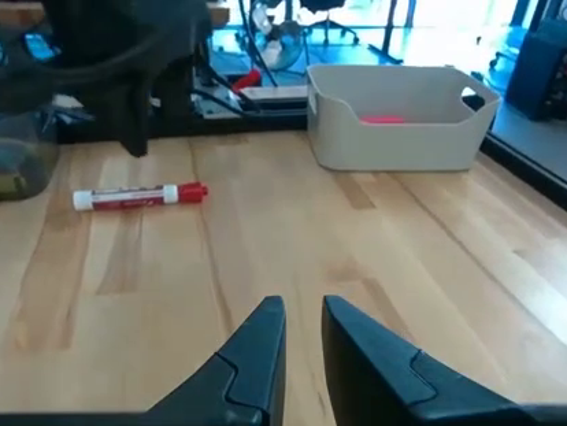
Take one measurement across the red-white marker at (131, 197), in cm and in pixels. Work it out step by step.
Real span ≈ 12.0 cm
Edge pixels: (73, 202), (207, 192)
Span in the image = √((207 − 73)² + (202 − 192)²) = 134 px
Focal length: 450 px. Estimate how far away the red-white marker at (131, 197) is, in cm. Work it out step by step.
Distance = focal length × real span / span in the image = 450 × 12.0 / 134 = 40.3 cm
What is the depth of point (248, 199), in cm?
43.8
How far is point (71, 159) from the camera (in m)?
0.499
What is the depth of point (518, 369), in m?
0.277
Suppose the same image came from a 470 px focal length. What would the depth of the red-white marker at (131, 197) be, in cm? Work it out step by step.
Distance = focal length × real span / span in the image = 470 × 12.0 / 134 = 42.1 cm
